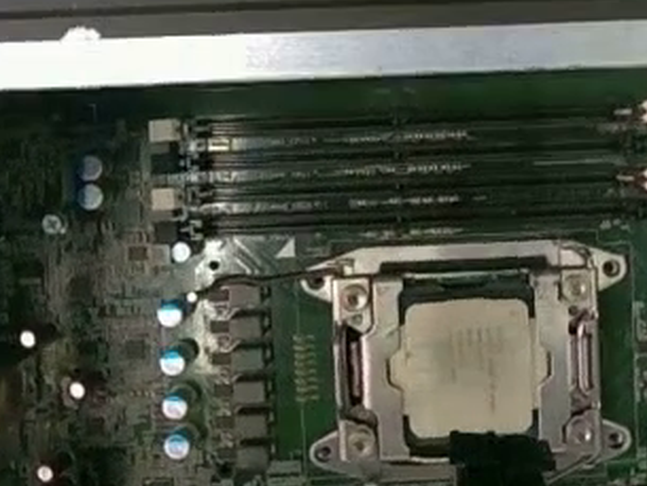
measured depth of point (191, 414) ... 28.9 cm
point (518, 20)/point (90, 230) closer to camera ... point (518, 20)
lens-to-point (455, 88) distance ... 26.2 cm
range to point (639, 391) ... 26.9 cm
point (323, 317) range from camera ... 27.8 cm
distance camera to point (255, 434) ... 28.0 cm
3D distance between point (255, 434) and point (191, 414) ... 2.3 cm
